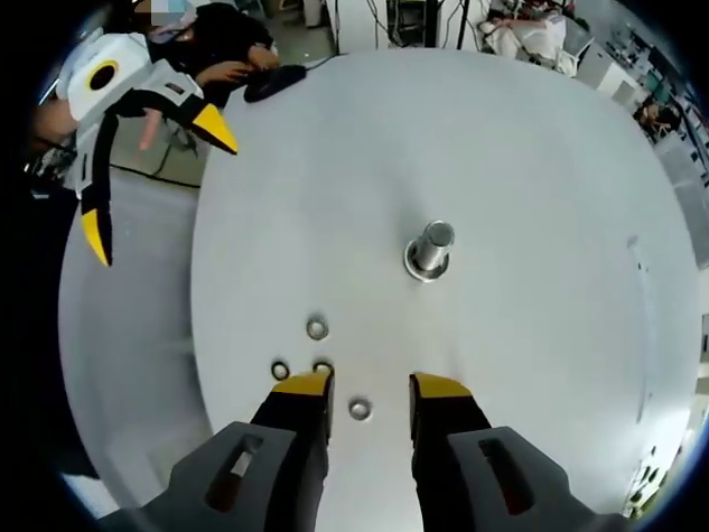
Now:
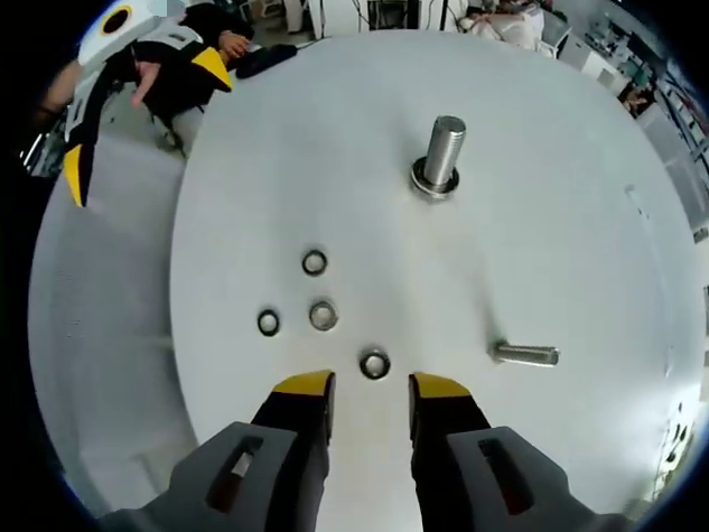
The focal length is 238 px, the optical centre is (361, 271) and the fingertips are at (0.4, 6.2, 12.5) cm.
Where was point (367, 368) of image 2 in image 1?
[354, 412]
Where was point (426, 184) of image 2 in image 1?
[417, 269]
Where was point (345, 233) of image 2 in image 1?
[343, 305]
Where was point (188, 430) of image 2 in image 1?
[207, 429]
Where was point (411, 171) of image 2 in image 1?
[405, 255]
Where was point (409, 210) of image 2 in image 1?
[402, 287]
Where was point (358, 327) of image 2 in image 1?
[351, 380]
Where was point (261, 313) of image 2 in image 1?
[274, 363]
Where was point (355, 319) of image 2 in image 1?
[349, 373]
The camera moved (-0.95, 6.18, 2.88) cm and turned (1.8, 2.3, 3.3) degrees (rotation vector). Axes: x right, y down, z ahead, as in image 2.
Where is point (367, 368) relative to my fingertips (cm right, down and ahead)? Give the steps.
Same point in image 1: (354, 412)
Lens distortion: too large to triangulate
Depth ≈ 13.9 cm
Right of the camera ≈ 0.4 cm
Down from the camera ≈ 6.0 cm
From the fingertips = (right, down, depth) − fingertips = (0.4, 6.0, 13.9) − (0.4, 6.2, 12.5) = (0.0, -0.2, 1.4) cm
Would the fingertips close on that exact spot? maybe
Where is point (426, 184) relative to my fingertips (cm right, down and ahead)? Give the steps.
Same point in image 1: (417, 269)
Lens distortion: small
With the camera's turn undone = (417, 269) rotated by (-1.8, -2.3, -3.3) degrees = (407, 274)
Disparity in y = 274 − 184 = 90 px
Pixels from centre = 274 − 271 = 3 px
Depth = (focal length × move down − pixels from centre × move ahead) / disparity = (238 × 6.18 − 3 × 2.88) / 90 = (1470.84 − 8.64) / 90 = 1462.2 / 90 = 16.2 cm
Right of the camera ≈ 4.7 cm
Down from the camera ≈ -6.4 cm
From the fingertips = (right, down, depth) − fingertips = (4.7, -6.4, 16.2) − (0.4, 6.2, 12.5) = (4.3, -12.6, 3.7) cm
Would the fingertips close on that exact spot? no
